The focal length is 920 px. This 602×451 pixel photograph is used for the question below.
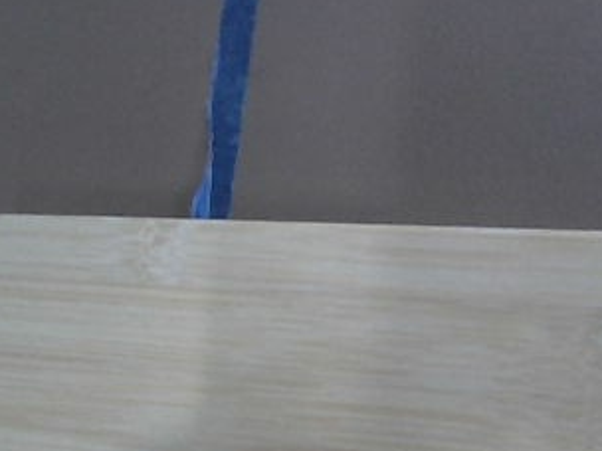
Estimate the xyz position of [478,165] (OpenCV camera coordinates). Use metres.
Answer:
(0.043, -0.015, 0.220)

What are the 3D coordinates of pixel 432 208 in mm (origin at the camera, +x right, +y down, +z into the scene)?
(32, -4, 221)

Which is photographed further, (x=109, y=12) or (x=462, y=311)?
(x=109, y=12)

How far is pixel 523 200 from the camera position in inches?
8.44

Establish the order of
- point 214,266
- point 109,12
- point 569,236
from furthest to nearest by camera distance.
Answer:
point 109,12
point 214,266
point 569,236

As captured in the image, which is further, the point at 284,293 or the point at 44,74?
the point at 44,74

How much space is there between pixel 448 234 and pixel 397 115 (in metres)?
0.040

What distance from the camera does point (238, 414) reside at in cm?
20.9

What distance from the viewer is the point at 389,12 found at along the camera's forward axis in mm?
238

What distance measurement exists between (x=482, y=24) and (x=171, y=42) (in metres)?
0.084

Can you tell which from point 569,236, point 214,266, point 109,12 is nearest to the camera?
point 569,236

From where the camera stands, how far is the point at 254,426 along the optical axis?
0.207 metres

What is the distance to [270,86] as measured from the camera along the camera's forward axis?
244mm

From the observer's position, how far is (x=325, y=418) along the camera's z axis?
7.97 inches

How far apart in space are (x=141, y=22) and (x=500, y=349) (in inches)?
5.37

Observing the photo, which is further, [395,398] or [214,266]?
[214,266]

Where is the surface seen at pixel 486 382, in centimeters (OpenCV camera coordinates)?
(4.0, 3.4, 19.3)

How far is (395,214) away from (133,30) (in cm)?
9.3

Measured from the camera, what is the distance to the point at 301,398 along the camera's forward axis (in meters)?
0.205

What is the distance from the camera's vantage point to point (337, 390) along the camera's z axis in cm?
20.3

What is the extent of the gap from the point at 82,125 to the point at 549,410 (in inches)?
5.86

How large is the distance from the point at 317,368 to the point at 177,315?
0.038 meters

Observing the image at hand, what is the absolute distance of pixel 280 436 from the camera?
0.672 feet
